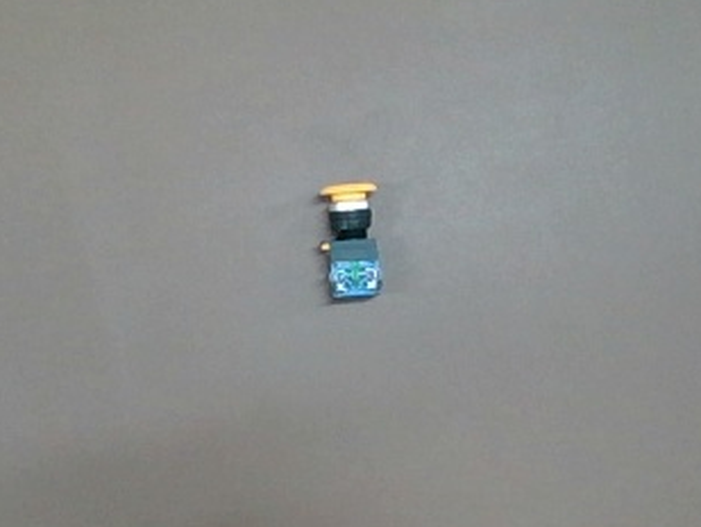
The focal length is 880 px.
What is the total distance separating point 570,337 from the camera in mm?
637

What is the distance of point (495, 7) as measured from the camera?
2.103 feet

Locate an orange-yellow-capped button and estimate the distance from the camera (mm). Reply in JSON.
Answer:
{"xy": [352, 246], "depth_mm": 604}

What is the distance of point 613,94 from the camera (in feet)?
2.11

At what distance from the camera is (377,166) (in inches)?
24.94

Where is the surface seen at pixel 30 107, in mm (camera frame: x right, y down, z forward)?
(-224, -108, 623)

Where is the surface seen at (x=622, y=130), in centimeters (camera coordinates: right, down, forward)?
(19.2, -9.2, 64.3)

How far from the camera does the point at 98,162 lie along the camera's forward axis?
62.4 centimetres

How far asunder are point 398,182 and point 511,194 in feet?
0.27

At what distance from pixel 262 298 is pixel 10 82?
9.09 inches

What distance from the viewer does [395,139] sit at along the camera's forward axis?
2.083 ft

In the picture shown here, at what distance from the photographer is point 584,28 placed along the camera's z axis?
644 mm

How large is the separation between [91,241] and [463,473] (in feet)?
1.03

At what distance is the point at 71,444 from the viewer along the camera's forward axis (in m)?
0.62

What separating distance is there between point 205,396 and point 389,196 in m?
0.19
